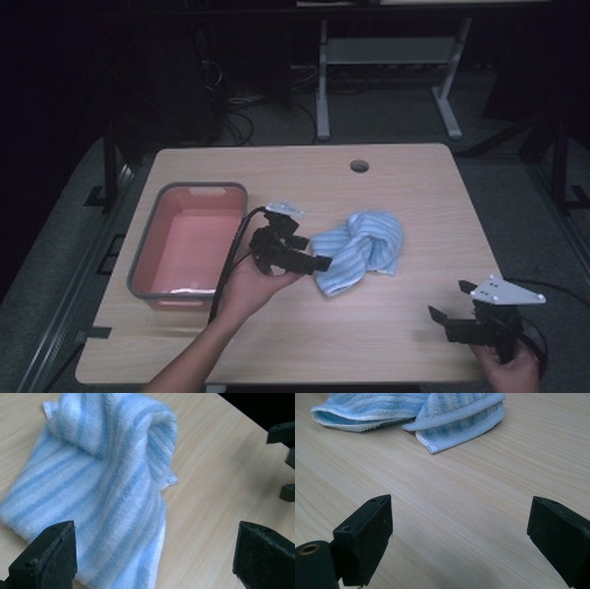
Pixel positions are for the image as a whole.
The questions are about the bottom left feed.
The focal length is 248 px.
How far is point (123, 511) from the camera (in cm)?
17.5
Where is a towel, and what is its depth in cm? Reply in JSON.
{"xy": [103, 481], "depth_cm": 19.5}
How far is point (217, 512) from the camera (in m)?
0.288
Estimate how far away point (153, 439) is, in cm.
23.1
